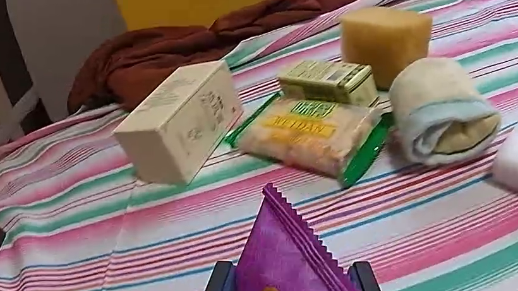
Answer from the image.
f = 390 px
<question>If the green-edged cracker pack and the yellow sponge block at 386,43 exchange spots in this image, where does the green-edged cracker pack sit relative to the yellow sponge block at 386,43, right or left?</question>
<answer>right</answer>
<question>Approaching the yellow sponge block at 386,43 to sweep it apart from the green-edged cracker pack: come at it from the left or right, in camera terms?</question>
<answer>left</answer>
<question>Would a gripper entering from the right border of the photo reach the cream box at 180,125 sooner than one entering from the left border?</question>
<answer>no</answer>
